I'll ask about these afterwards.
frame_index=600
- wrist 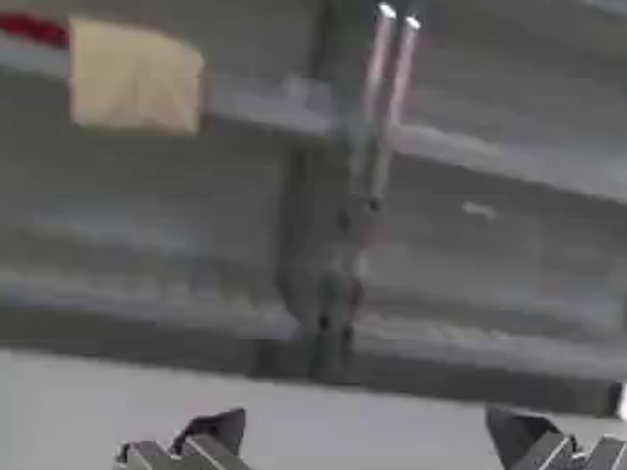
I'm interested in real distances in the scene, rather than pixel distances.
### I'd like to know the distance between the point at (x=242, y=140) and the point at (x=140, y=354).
~0.54 m

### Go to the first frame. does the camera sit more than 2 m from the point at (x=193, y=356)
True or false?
false

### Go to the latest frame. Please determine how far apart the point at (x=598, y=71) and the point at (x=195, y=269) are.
~1.13 m

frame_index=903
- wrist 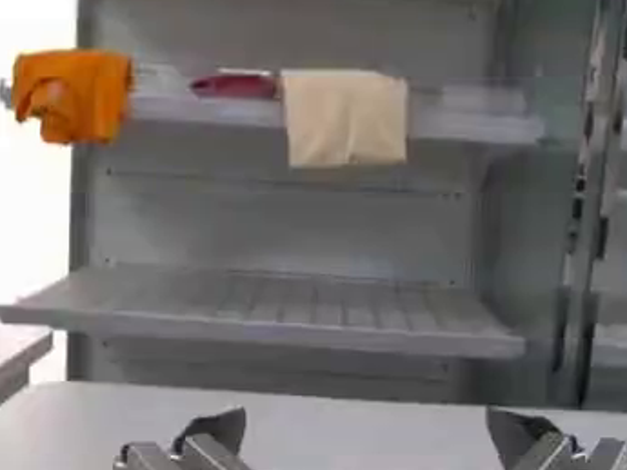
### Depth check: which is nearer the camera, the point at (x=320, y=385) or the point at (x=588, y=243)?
the point at (x=588, y=243)

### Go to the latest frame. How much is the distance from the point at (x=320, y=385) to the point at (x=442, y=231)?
~0.45 m

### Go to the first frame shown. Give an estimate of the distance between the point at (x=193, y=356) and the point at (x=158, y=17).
~0.75 m

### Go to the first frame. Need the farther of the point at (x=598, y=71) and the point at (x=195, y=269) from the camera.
the point at (x=598, y=71)

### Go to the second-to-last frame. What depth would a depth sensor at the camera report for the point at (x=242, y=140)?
~1.37 m

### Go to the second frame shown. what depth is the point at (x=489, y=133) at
~0.98 m

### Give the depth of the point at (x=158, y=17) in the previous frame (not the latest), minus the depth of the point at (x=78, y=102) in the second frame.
0.37 m

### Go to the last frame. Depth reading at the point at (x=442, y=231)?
~1.37 m

